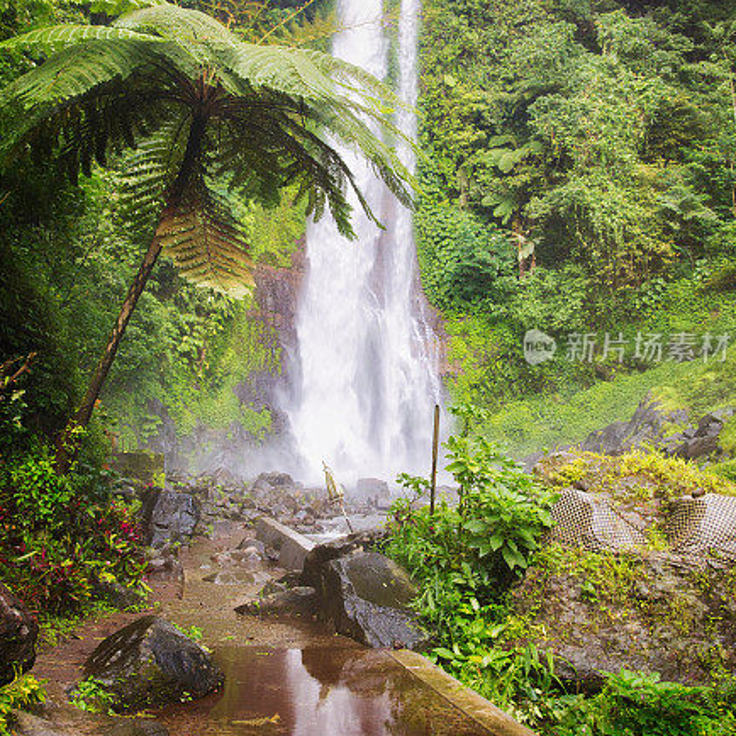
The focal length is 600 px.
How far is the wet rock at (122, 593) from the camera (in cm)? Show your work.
Edges: (95, 587), (141, 604)
Real span ≈ 38.6 cm
Apparent span = √((141 - 95)² + (604 - 587)²) = 49 px
Depth = focal length × real span / apparent span = 600 × 38.6 / 49 = 472.7 cm
